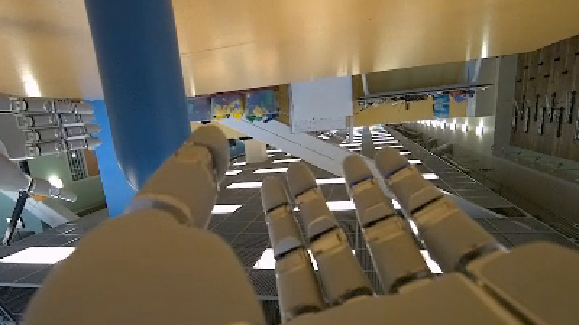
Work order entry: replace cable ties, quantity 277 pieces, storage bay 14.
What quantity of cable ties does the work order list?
277 pieces

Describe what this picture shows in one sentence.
A pale robotic hand with jointed fingers is in the foreground, with a thick blue post, a yellowish surface and a large indoor space seen at an odd angle behind it.

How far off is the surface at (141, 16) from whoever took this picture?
26.1cm

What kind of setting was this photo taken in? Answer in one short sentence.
It was taken indoors, in a large room with bright ceiling lights.

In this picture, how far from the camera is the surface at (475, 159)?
709.8cm

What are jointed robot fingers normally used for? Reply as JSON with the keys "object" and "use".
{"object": "robot fingers", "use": "gripping and handling objects"}

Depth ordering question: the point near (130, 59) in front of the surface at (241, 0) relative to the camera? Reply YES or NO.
YES

